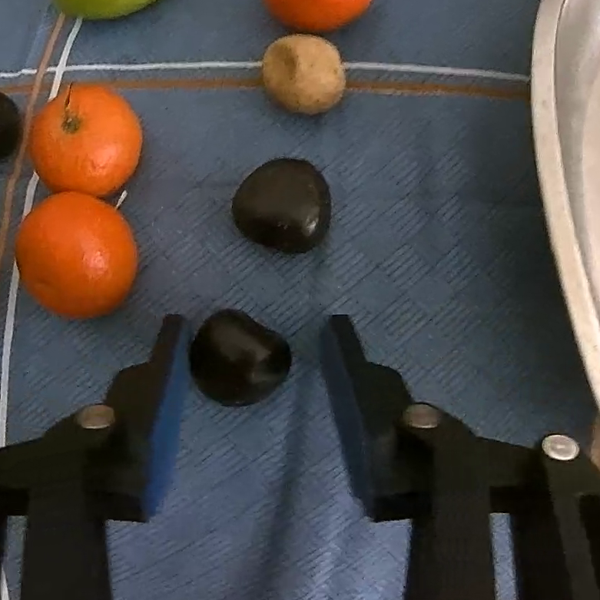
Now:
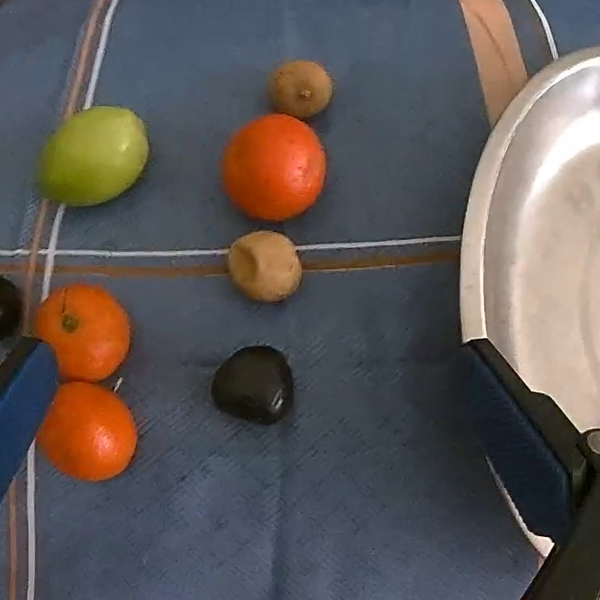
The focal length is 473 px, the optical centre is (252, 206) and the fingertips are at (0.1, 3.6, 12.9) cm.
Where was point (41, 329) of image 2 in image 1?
[37, 137]
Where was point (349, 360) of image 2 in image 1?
[395, 190]
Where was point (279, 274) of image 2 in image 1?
[321, 77]
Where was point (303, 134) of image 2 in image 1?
out of view
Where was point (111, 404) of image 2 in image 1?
[110, 218]
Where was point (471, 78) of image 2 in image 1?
out of view
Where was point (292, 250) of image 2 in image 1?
[336, 55]
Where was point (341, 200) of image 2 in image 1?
[390, 23]
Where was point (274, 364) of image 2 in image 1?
[309, 179]
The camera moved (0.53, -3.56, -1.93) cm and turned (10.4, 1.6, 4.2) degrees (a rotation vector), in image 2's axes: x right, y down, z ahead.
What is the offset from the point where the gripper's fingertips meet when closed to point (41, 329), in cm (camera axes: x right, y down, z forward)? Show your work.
In image 1: (37, 137)
Lens distortion: too large to triangulate
Depth ≈ 14.8 cm
Right of the camera ≈ -7.3 cm
Down from the camera ≈ 4.3 cm
From the fingertips = (right, down, depth) − fingertips = (-7.3, 4.3, 14.8) − (0.1, 3.6, 12.9) = (-7.4, 0.7, 1.9) cm
If I closed now, would that point be between the fingertips? no
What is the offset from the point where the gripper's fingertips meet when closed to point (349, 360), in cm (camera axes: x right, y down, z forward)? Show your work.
In image 1: (395, 190)
Lens distortion: too large to triangulate
Depth ≈ 15.1 cm
Right of the camera ≈ 3.3 cm
Down from the camera ≈ 5.2 cm
From the fingertips = (right, down, depth) − fingertips = (3.3, 5.2, 15.1) − (0.1, 3.6, 12.9) = (3.2, 1.6, 2.2) cm
If I closed now, would that point be between the fingertips? no
